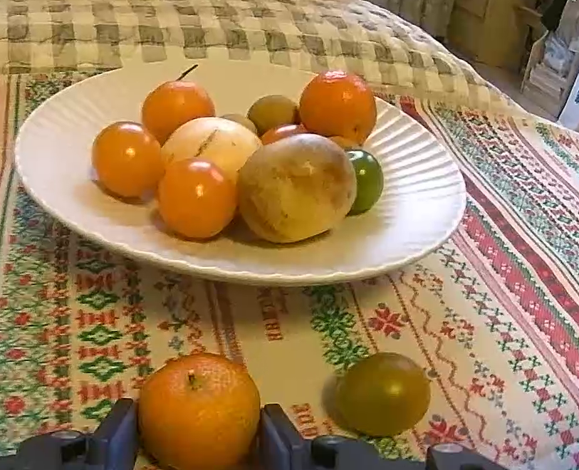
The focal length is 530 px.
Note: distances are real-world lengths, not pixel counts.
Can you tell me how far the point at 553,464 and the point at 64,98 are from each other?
291mm

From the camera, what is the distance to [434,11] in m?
2.196

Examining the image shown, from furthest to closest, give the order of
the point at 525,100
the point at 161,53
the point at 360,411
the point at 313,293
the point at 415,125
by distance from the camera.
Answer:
the point at 525,100, the point at 161,53, the point at 415,125, the point at 313,293, the point at 360,411

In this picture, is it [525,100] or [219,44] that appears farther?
[525,100]

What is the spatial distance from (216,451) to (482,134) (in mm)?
375

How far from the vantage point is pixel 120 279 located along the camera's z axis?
0.695 ft

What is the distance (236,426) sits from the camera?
13.6 centimetres

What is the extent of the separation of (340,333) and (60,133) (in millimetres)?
163

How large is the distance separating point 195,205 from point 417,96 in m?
0.284

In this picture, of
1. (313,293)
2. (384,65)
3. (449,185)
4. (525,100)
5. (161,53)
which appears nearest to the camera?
(313,293)

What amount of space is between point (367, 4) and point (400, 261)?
1.291 feet

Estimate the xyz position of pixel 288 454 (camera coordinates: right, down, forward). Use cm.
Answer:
(0.1, 4.7, 10.8)

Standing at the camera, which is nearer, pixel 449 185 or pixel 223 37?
pixel 449 185

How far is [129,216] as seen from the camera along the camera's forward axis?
0.212m

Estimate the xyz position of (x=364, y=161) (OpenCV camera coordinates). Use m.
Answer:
(0.035, -0.034, 0.243)

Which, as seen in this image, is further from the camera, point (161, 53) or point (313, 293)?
point (161, 53)

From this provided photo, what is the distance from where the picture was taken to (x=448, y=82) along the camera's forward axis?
435 millimetres

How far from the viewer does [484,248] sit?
0.296 metres

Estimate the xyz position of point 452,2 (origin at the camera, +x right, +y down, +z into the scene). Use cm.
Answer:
(78.3, -107.3, 221.0)

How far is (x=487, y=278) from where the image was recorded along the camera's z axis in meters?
0.270

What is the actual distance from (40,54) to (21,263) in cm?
17.2

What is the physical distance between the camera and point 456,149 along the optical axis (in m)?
0.393

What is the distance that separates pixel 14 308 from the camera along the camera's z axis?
0.193 m
